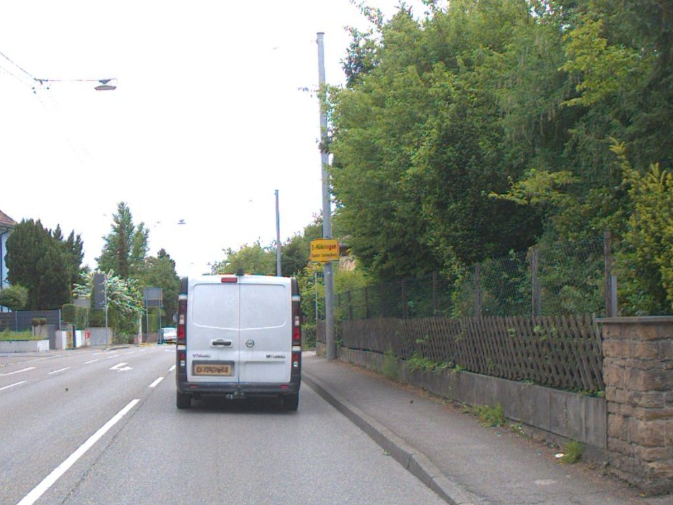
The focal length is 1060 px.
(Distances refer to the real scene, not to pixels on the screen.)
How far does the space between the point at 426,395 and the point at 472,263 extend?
2.04 metres

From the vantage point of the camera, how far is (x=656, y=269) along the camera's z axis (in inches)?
377

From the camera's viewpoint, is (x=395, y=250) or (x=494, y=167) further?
(x=395, y=250)

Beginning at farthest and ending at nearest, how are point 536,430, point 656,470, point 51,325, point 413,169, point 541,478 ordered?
point 51,325 → point 413,169 → point 536,430 → point 541,478 → point 656,470

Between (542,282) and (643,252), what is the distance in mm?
2740

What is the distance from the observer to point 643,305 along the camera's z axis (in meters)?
9.89

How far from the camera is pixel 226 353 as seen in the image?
1475 cm

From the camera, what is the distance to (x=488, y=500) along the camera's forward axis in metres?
8.28

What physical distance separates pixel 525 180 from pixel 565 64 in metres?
1.51

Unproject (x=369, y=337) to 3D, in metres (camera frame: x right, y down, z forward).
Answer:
(0.71, 1.79, 23.53)

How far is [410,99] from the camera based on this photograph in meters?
17.9

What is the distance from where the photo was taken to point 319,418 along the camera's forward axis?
48.0ft

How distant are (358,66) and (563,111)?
30.9ft

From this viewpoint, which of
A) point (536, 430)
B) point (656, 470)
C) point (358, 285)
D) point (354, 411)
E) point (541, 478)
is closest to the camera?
point (656, 470)

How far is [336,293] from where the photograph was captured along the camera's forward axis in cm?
3216

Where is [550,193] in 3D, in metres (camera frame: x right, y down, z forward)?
(2.54, -0.66, 12.99)

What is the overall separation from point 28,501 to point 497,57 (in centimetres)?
1229

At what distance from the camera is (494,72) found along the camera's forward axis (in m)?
16.5

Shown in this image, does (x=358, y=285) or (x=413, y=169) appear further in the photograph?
(x=358, y=285)

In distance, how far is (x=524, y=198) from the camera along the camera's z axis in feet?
51.3

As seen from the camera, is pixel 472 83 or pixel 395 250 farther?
pixel 395 250

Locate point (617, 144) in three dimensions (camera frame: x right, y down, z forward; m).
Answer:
(2.89, -1.06, 11.35)

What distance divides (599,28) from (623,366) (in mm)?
4807
